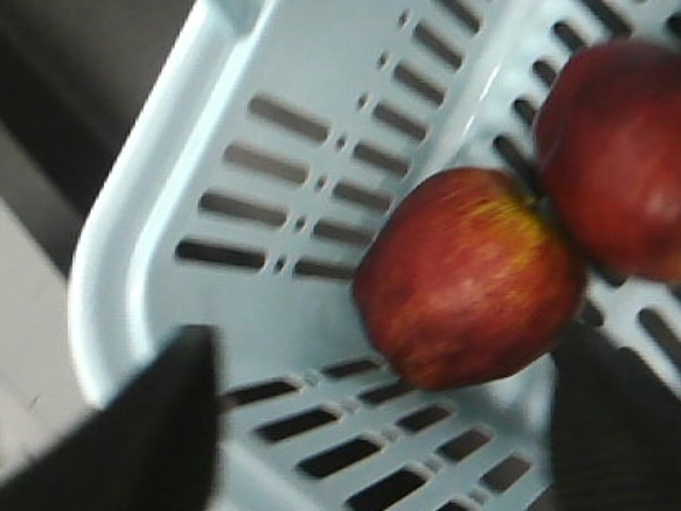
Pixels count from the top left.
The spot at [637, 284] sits 310 mm from the camera.
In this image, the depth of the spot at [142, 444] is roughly 89 mm.
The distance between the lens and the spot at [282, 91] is 246 mm.
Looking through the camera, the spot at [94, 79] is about 430 mm away.
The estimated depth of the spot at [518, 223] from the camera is 278 mm.
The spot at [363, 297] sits 305 mm from the camera.
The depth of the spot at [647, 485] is 83 mm.
